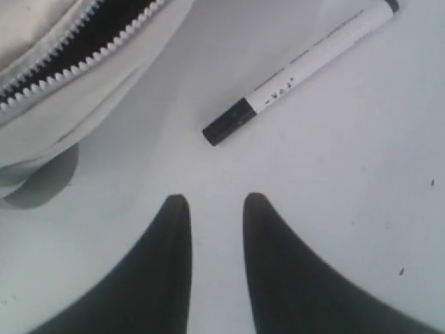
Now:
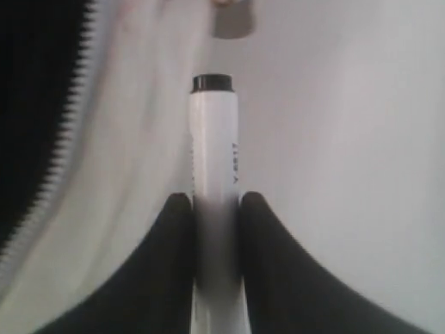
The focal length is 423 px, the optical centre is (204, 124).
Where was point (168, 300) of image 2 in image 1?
on the gripper
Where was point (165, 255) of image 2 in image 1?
on the gripper
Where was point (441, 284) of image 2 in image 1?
[349, 180]
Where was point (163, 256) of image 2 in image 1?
on the gripper
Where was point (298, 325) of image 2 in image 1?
on the gripper
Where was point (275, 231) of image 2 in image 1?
on the gripper
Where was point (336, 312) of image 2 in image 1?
on the gripper
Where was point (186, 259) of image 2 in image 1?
on the gripper
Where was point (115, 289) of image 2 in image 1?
on the gripper
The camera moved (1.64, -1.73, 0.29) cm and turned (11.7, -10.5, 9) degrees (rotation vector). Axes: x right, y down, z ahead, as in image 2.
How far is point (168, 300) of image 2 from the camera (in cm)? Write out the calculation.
Match in image 1: it moves with the camera, so can't triangulate
Depth ≈ 7.2 cm
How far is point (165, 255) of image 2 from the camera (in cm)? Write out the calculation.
Match in image 1: it moves with the camera, so can't triangulate
Depth ≈ 8.6 cm
